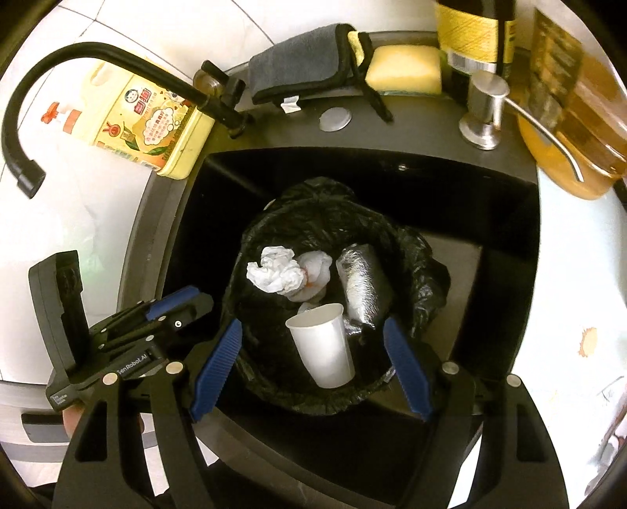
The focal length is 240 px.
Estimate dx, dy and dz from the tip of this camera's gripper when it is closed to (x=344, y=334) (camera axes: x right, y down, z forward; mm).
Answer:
(35, 44, 117)

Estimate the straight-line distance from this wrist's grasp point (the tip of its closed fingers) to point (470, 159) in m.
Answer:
0.17

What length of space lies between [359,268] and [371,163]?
0.14 meters

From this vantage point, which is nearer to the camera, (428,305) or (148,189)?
(428,305)

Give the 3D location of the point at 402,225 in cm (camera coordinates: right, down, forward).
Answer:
(9.2, -3.4, 22.5)

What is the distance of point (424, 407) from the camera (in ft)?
0.20

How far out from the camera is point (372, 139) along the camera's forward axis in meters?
0.19

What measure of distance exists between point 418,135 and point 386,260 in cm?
16.4

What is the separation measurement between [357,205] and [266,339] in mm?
214

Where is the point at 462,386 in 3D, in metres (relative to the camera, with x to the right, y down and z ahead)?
(0.052, 0.043, 0.061)

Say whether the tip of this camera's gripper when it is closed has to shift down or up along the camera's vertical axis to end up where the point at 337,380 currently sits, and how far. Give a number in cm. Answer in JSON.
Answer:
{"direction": "down", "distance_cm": 10.5}

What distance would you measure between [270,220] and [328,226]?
82mm

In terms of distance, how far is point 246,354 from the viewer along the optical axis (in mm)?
276

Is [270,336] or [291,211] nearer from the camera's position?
[291,211]

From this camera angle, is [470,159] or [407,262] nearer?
[470,159]

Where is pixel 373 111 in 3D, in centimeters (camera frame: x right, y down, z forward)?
(6.0, -14.1, 19.2)

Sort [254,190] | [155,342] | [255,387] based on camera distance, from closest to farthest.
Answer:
[155,342] → [255,387] → [254,190]

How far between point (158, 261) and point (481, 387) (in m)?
0.39

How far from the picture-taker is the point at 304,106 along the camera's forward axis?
23.3cm

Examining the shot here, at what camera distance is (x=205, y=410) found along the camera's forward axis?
6.6 cm

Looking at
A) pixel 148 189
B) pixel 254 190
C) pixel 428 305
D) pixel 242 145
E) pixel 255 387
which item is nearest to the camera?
pixel 428 305

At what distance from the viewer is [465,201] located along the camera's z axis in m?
0.20

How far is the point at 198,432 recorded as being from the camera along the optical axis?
23.4cm

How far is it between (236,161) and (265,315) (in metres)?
0.22

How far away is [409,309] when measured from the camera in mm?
219

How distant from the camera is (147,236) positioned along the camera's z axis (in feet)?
1.08

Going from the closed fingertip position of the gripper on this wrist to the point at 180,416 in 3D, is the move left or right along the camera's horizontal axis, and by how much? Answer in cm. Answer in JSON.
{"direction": "left", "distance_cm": 3.9}
